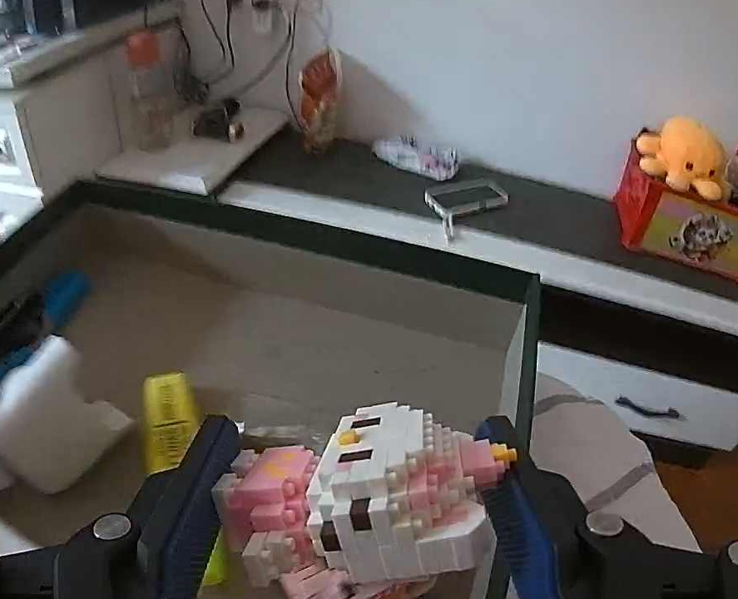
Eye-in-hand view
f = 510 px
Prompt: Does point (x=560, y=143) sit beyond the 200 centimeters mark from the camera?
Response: no

